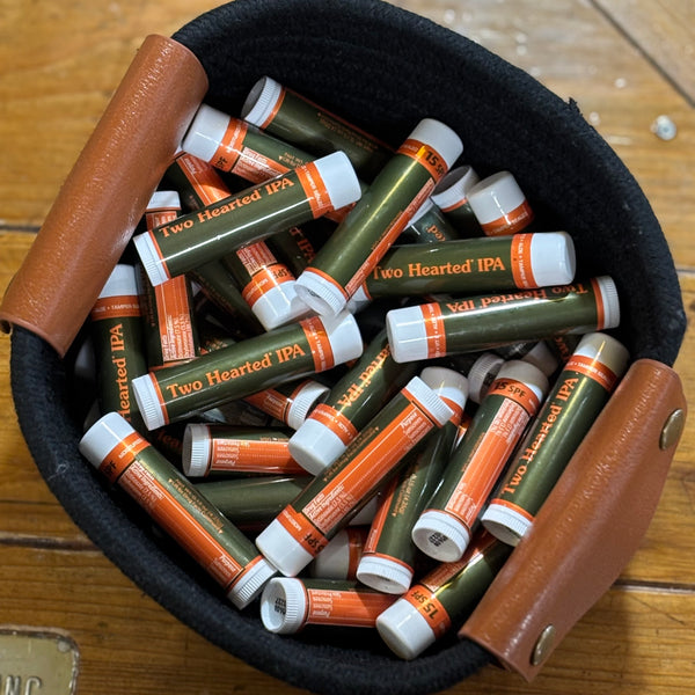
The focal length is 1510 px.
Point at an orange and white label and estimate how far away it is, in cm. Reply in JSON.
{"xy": [180, 524], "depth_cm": 43.8}
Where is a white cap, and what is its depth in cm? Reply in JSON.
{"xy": [404, 629], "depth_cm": 42.8}
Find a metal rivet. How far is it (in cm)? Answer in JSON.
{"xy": [672, 429], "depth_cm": 42.1}
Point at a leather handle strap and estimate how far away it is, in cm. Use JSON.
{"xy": [584, 524], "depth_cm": 40.9}
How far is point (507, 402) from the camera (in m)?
0.45
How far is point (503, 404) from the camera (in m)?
0.45
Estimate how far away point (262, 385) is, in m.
0.45
